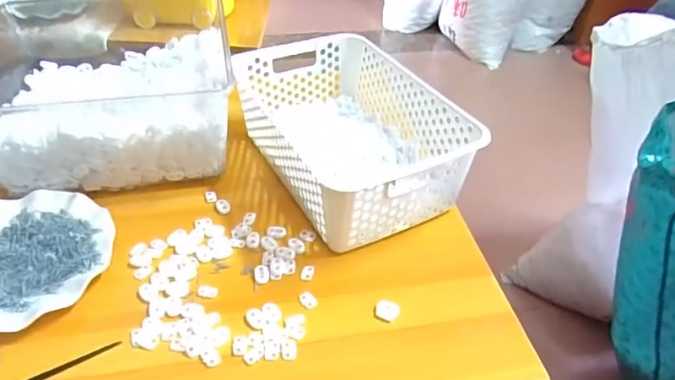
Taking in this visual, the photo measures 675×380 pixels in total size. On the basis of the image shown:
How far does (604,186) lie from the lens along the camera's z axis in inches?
40.78

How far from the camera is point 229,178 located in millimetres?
637

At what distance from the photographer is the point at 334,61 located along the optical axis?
726 mm

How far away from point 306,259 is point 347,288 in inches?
2.25

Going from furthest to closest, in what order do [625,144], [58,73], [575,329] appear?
[575,329]
[625,144]
[58,73]

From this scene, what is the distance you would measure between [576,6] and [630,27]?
1.252m

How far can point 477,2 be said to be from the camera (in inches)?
73.27

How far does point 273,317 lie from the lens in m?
0.478

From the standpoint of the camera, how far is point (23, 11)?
3.057ft

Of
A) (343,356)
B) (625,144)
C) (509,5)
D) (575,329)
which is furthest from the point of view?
(509,5)

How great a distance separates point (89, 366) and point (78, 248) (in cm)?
13.5

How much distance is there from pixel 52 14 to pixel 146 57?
1.149ft

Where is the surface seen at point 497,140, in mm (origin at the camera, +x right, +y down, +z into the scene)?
(888, -274, 2724)

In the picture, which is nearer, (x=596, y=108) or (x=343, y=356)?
(x=343, y=356)

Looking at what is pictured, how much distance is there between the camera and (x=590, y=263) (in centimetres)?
103.3

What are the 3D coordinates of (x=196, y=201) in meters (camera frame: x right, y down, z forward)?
(-0.173, 0.014, 0.601)

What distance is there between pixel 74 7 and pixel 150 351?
80.7 cm

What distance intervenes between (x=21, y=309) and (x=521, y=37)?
2.027m

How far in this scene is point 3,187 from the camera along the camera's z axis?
0.556m

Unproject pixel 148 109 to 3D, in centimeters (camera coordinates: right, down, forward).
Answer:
(-24.6, -10.5, 64.0)

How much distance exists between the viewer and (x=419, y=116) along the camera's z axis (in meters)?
0.627

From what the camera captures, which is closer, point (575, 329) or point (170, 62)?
point (170, 62)
